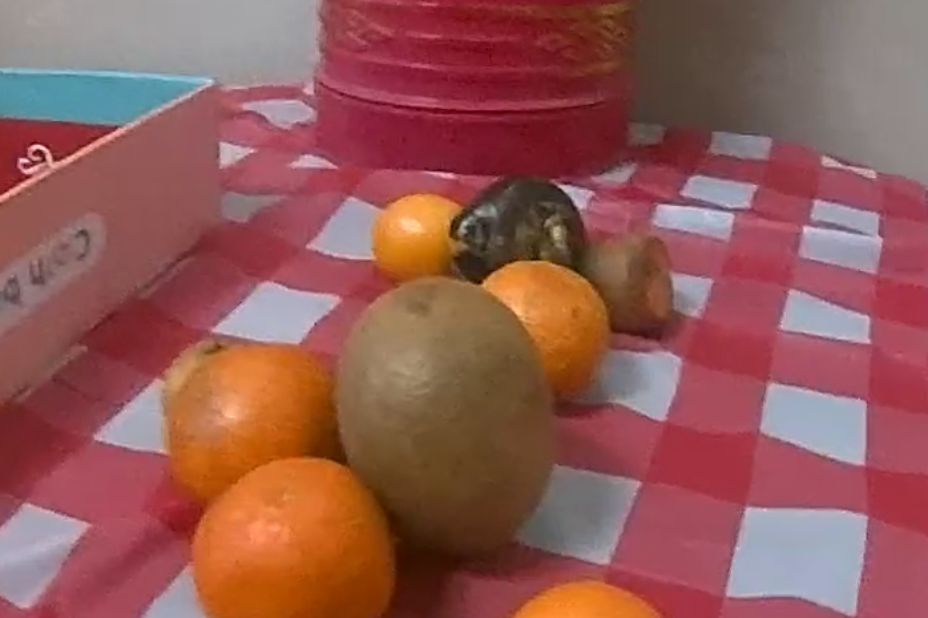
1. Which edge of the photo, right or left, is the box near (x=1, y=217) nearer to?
left
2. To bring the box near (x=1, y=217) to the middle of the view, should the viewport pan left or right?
left
